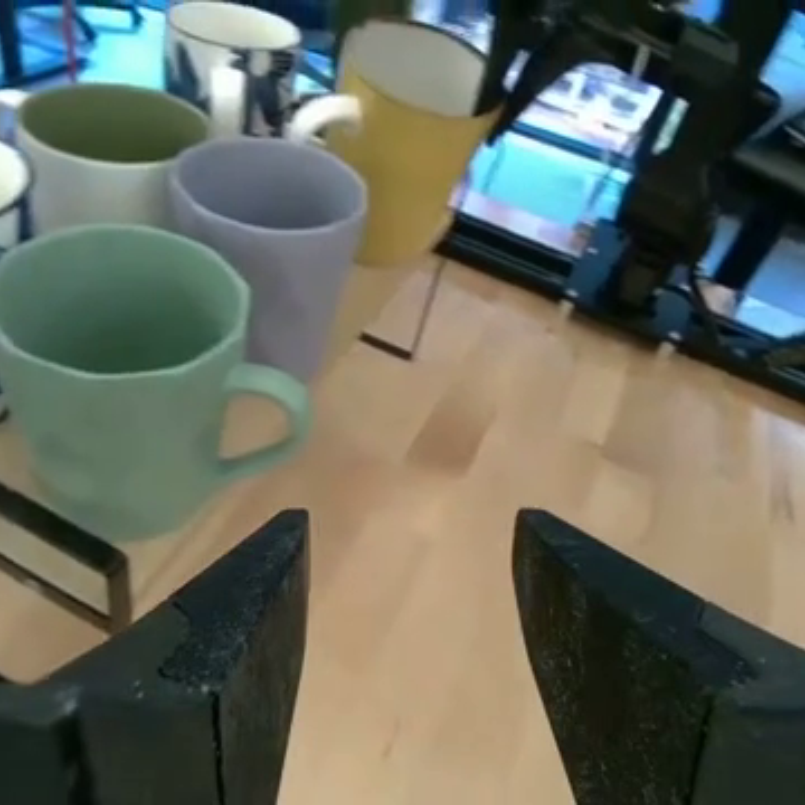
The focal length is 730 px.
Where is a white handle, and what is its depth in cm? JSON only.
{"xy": [332, 110], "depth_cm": 39.7}
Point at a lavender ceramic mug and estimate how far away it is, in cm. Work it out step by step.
Pixel: (269, 197)
Edge pixels: (174, 221), (347, 275)
Apparent size = sqrt((347 - 174)^2 + (275 - 221)^2) = 181 px
Actual size ≈ 8.1 cm
Depth = focal length * actual size / apparent size = 730 * 8.1 / 181 = 32.7 cm
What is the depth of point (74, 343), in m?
0.278
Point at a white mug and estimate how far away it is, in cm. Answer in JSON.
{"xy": [103, 133], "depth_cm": 38.2}
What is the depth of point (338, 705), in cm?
41.2
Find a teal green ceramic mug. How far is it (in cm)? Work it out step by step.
Pixel: (115, 302)
Edge pixels: (55, 234), (206, 495)
Apparent size = sqrt((206 - 55)^2 + (495 - 234)^2) = 302 px
Actual size ≈ 11.3 cm
Depth = focal length * actual size / apparent size = 730 * 11.3 / 302 = 27.3 cm
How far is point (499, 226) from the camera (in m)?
0.830
